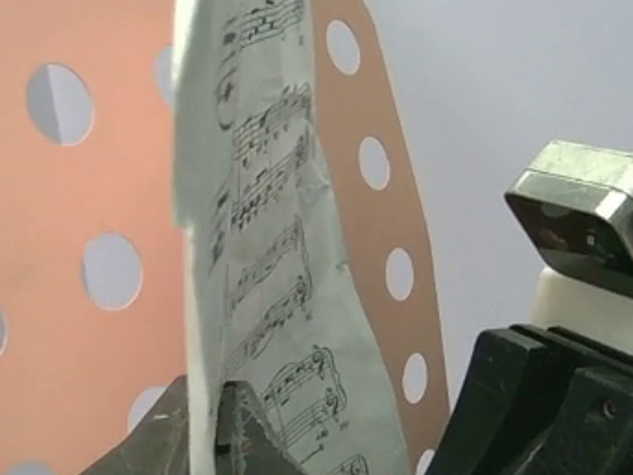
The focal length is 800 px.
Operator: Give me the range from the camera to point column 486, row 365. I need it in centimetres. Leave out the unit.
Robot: 25.8
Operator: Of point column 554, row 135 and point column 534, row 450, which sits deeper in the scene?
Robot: point column 554, row 135
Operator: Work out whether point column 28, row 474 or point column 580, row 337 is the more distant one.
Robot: point column 580, row 337
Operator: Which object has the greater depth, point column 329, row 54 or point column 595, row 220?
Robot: point column 329, row 54
